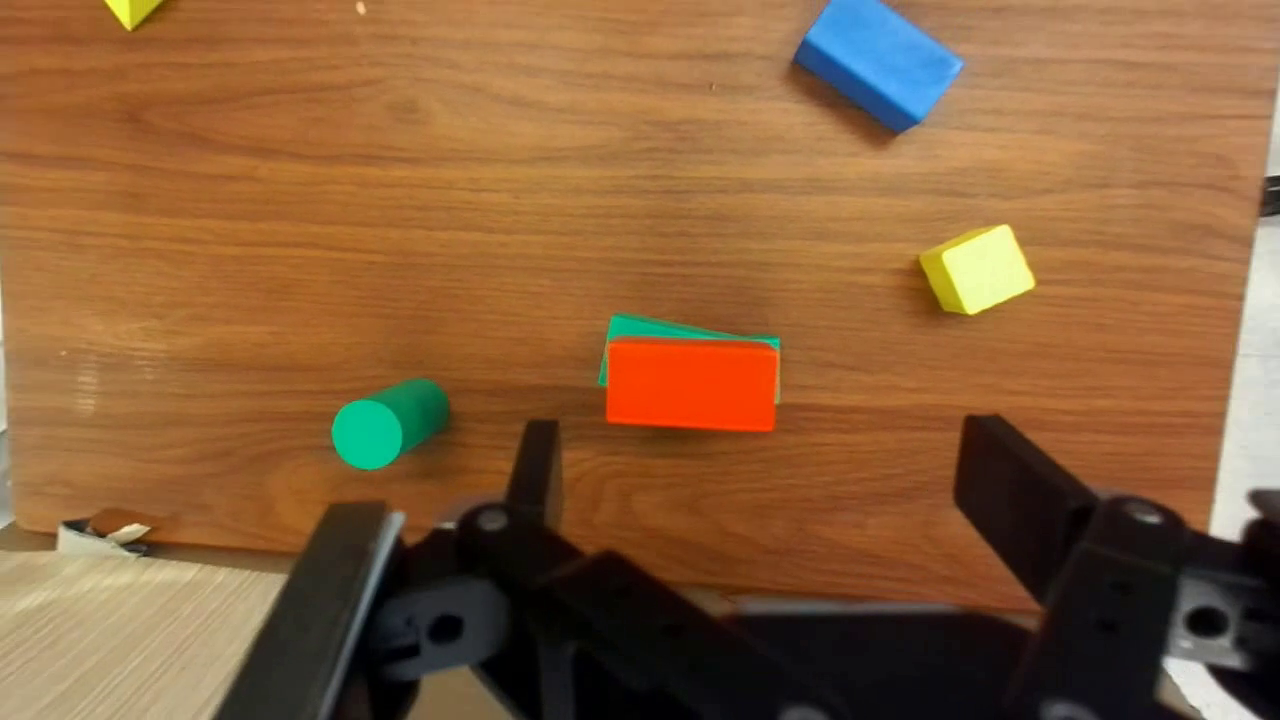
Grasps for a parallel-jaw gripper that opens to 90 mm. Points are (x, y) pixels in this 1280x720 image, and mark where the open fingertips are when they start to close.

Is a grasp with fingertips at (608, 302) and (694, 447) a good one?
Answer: Yes

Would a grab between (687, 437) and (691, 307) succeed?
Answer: Yes

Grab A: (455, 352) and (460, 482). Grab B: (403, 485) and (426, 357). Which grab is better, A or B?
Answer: B

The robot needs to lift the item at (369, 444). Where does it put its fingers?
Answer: [[367, 369], [423, 468]]

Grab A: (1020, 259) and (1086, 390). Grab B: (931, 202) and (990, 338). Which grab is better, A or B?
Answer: B

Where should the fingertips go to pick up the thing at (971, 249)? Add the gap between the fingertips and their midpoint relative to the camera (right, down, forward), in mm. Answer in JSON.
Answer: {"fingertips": [[910, 294], [1021, 243]], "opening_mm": 53, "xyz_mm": [148, -42, 332]}

